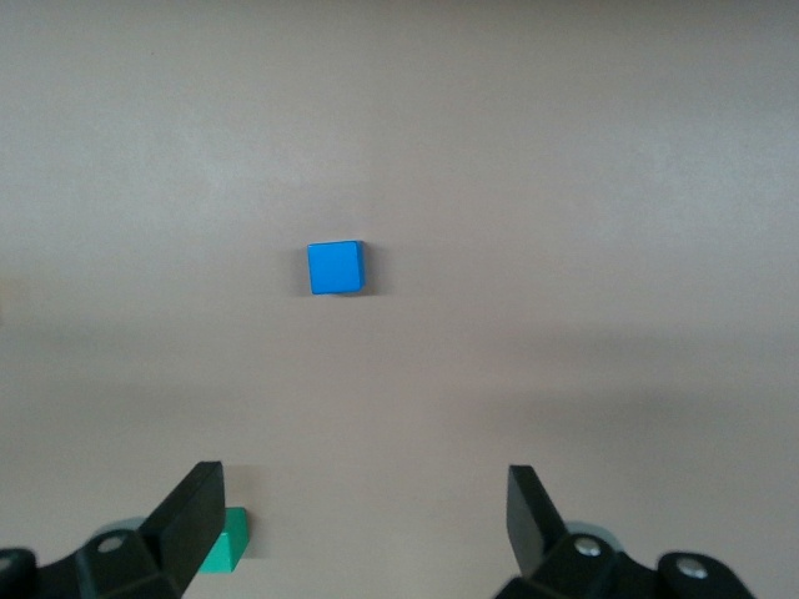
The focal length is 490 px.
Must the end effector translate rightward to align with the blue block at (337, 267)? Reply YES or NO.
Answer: NO
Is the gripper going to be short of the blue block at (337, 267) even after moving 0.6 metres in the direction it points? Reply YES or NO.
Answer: NO
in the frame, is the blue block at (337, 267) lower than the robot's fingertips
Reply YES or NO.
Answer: NO
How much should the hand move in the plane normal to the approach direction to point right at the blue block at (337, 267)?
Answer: left: 0.050 metres, then up: 0.056 metres
